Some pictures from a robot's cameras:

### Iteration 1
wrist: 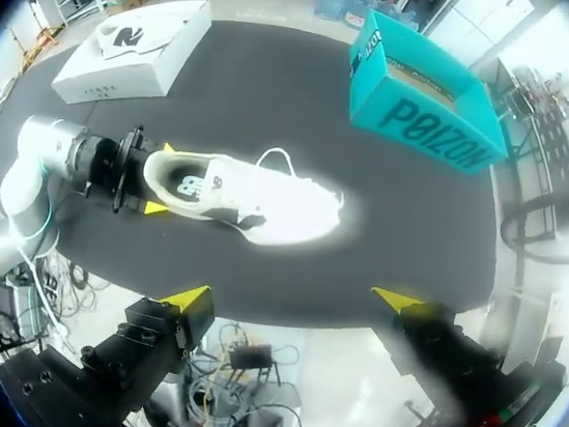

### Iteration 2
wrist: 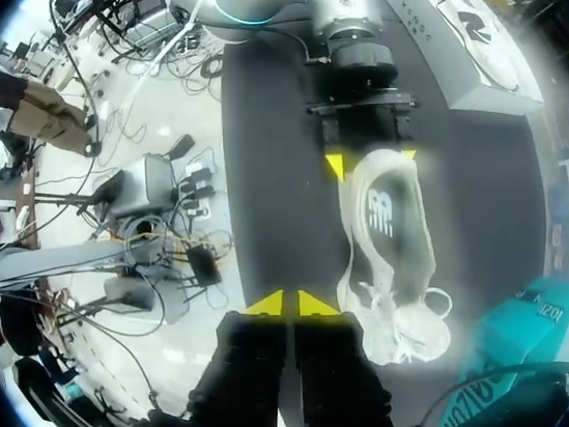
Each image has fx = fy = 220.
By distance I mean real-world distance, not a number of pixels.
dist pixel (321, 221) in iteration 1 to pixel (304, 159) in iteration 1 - 13.1 cm
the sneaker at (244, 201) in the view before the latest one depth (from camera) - 26.8 cm

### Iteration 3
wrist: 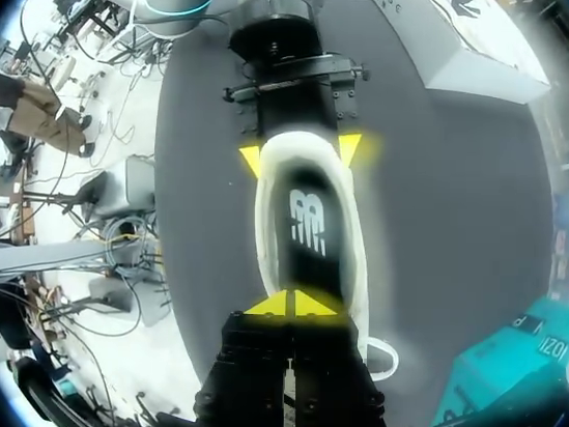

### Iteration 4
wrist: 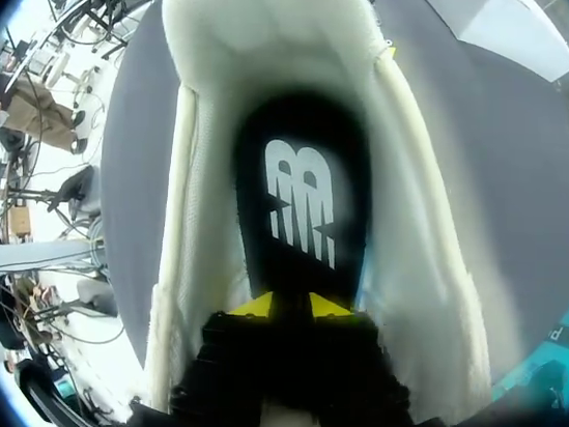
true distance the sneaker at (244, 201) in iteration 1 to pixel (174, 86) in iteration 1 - 33.7 cm
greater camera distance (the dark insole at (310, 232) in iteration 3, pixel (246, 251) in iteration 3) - Pixel (246, 251) in iteration 3

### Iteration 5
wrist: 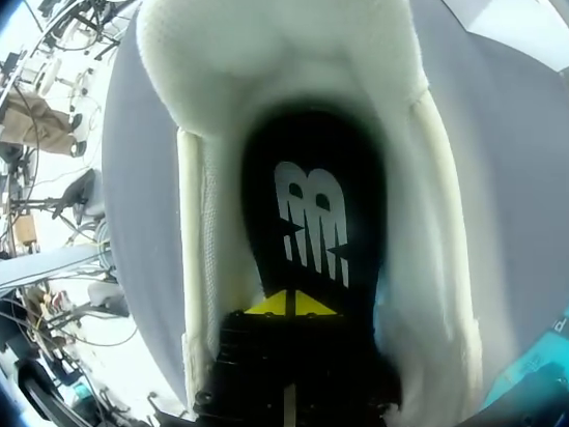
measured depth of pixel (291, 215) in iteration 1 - 29.6 cm
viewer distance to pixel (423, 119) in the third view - 21.4 cm
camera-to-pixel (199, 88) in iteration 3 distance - 24.8 cm
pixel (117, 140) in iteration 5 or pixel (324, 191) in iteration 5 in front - Pixel (324, 191) in iteration 5
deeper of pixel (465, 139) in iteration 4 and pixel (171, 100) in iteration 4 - Pixel (171, 100) in iteration 4
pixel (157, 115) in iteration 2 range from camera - 113.5 cm
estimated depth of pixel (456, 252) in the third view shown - 20.7 cm
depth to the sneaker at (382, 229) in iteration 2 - 24.3 cm
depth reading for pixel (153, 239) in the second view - 90.9 cm
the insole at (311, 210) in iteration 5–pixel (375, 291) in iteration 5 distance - 5.1 cm
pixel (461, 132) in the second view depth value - 26.1 cm
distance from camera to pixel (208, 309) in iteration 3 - 24.1 cm
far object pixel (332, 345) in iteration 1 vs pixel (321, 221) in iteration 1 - Pixel (332, 345) in iteration 1
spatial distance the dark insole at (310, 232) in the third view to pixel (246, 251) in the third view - 8.3 cm
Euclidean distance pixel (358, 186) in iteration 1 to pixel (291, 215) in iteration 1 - 16.7 cm
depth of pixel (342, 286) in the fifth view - 9.6 cm
